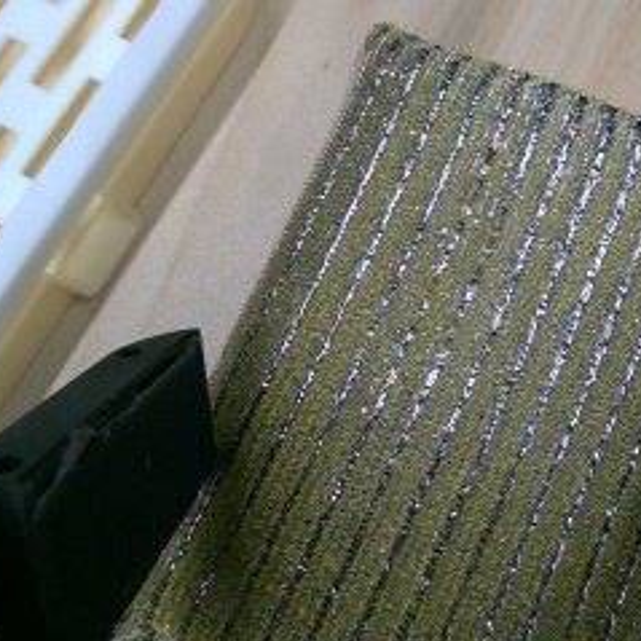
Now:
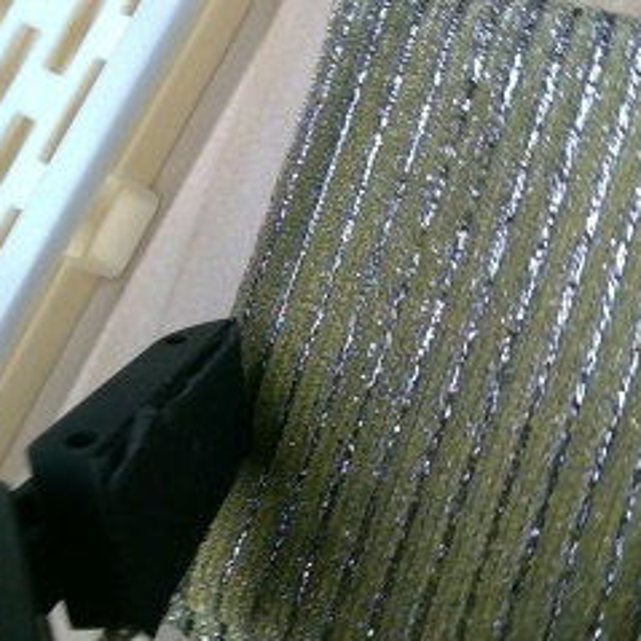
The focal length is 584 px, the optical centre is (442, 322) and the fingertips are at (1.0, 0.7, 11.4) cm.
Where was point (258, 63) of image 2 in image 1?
[248, 95]
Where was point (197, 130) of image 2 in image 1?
[183, 154]
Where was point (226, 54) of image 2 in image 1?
[217, 85]
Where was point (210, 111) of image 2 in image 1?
[198, 137]
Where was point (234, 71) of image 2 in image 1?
[223, 100]
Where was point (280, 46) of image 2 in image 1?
[271, 82]
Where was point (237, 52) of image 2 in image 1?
[228, 83]
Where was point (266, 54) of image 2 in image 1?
[258, 89]
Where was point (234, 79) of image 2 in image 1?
[224, 108]
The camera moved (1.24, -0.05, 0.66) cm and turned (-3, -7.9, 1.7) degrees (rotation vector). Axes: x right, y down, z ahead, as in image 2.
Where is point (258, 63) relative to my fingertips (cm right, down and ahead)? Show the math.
Match in image 1: (248, 95)
Lens distortion: small
Without the rotation = (248, 95) rotated by (3, 7.9, -1.7) degrees = (324, 73)
Shift in x = 324 - 258 = 66 px
Pixels from centre = 324 - 442 = -118 px
Depth = (focal length × move right - pixels from centre × move ahead) / shift = (584 × 1.24 - (-118) × 0.66) / 66 = (724.16 - (-77.88)) / 66 = 802.04 / 66 = 12.2 cm
Right of the camera = (x - centre x) × depth / focal length = (258 - 442) × 12.2 / 584 = -3.8 cm
Down from the camera = (y - centre y) × depth / focal length = (63 - 322) × 12.2 / 584 = -5.4 cm
Offset = (right, down, depth) - fingertips = (-3.8, -5.4, 12.2) - (1.0, 0.7, 11.4) = (-4.8, -6.1, 0.8) cm
Would the fingertips close on that exact spot? no
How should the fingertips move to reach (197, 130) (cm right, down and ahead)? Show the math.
Match in image 1: (183, 154)
Lens distortion: small
Without the rotation = (183, 154) rotated by (3, 7.9, -1.7) degrees = (266, 136)
Shift in x = 266 - 197 = 69 px
Pixels from centre = 266 - 442 = -176 px
Depth = (focal length × move right - pixels from centre × move ahead) / shift = (584 × 1.24 - (-176) × 0.66) / 69 = (724.16 - (-116.16)) / 69 = 840.32 / 69 = 12.2 cm
Right of the camera = (x - centre x) × depth / focal length = (197 - 442) × 12.2 / 584 = -5.1 cm
Down from the camera = (y - centre y) × depth / focal length = (130 - 322) × 12.2 / 584 = -4.0 cm
Offset = (right, down, depth) - fingertips = (-5.1, -4.0, 12.2) - (1.0, 0.7, 11.4) = (-6.1, -4.7, 0.8) cm
Would the fingertips close on that exact spot? no
